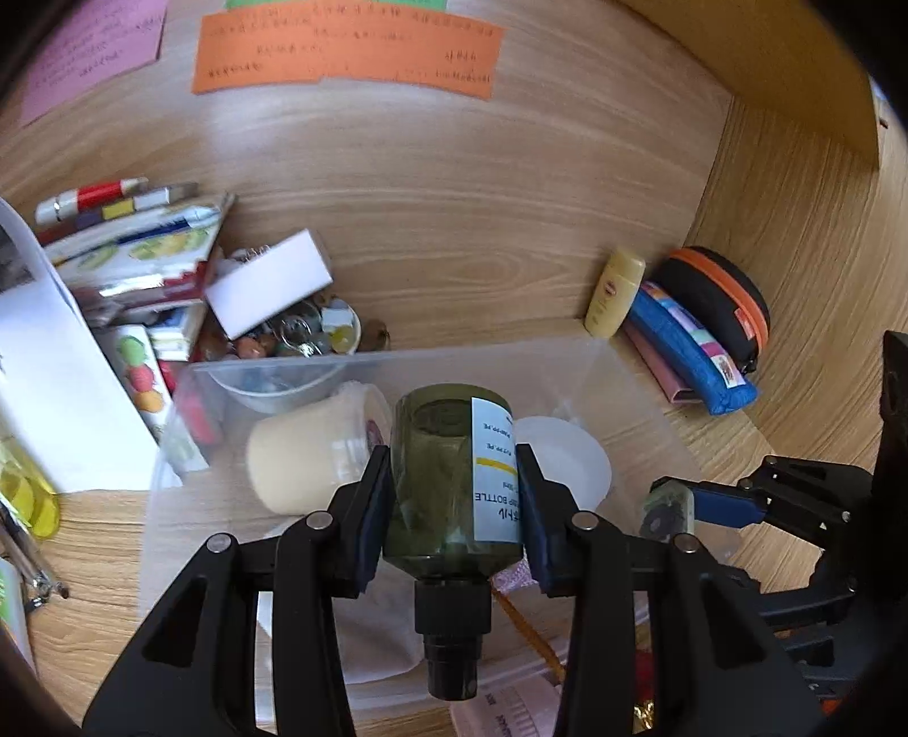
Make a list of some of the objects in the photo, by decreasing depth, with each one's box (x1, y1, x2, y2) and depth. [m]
1. yellow bottle: [584, 250, 646, 338], 0.323 m
2. black orange zipper pouch: [651, 247, 770, 374], 0.293 m
3. blue pencil case: [628, 282, 758, 415], 0.282 m
4. clear plastic bin: [140, 337, 700, 722], 0.239 m
5. white bowl: [211, 309, 362, 414], 0.181 m
6. white box: [206, 230, 333, 340], 0.172 m

